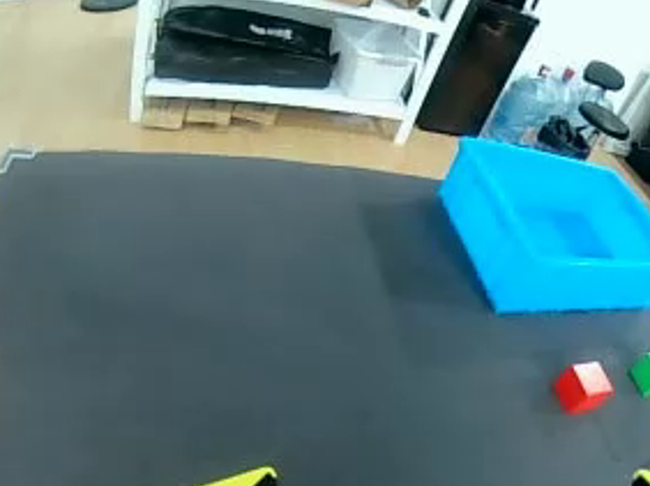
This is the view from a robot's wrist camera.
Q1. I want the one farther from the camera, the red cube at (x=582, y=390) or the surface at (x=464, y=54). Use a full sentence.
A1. For the red cube at (x=582, y=390) versus the surface at (x=464, y=54), the deeper object is the surface at (x=464, y=54).

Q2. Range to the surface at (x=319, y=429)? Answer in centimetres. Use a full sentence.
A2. The surface at (x=319, y=429) is at a depth of 27.9 centimetres.

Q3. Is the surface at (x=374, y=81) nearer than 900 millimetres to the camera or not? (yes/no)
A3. No.

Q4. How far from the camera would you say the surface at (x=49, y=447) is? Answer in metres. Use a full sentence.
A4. The surface at (x=49, y=447) lies at roughly 0.226 metres from the camera.

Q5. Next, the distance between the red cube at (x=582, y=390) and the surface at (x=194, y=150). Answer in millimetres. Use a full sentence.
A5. The red cube at (x=582, y=390) and the surface at (x=194, y=150) sit about 1576 millimetres from each other.

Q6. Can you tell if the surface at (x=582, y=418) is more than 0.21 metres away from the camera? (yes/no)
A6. Yes.

